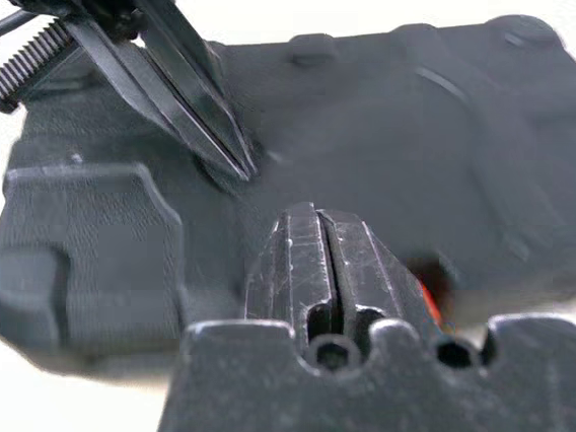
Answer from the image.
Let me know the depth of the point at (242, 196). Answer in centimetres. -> 14.3 centimetres
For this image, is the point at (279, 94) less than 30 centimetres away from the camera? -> yes
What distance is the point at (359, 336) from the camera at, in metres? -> 0.064 metres
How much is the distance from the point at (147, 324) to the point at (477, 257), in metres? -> 0.110 metres
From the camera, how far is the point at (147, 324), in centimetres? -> 12.1 centimetres
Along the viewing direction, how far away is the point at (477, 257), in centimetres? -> 13.8 centimetres
